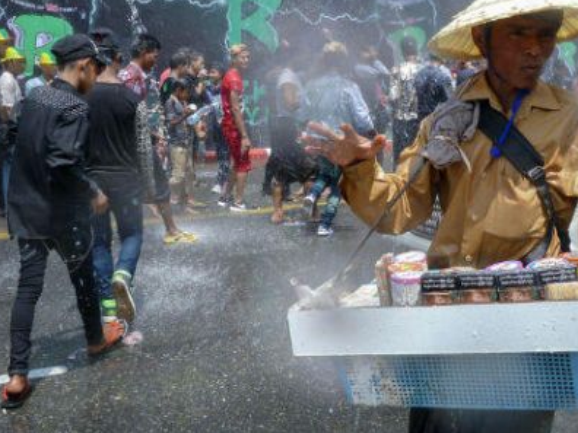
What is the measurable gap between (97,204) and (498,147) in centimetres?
301

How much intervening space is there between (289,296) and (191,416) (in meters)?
2.06

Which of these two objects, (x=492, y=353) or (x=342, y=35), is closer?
(x=492, y=353)

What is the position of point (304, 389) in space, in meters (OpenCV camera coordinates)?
(0.08, 0.92, 4.45)

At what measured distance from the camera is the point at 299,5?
15.5m

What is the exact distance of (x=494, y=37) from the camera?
2.43 m

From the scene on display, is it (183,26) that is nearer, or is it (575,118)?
(575,118)

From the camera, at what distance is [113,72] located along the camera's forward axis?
19.1ft

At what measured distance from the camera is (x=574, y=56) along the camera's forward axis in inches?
768

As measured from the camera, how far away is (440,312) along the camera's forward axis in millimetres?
2041

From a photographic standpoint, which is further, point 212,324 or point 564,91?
point 212,324

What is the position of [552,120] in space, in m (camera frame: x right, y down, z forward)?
(0.76, -0.28, 2.35)

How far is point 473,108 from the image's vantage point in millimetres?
2415

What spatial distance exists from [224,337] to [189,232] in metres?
3.15

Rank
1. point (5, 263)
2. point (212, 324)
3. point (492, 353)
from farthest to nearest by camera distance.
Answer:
point (5, 263), point (212, 324), point (492, 353)

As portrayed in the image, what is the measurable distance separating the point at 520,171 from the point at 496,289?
17.2 inches

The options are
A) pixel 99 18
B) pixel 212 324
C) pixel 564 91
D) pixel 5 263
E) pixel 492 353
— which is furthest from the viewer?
pixel 99 18

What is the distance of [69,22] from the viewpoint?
1335 cm

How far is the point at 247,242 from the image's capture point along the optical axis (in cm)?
800

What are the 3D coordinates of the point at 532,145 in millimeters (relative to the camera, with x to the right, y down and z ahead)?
(695, -204, 2329)

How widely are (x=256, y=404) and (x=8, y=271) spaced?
359 centimetres

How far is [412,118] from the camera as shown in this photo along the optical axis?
10283 millimetres

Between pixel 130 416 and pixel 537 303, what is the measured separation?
279cm
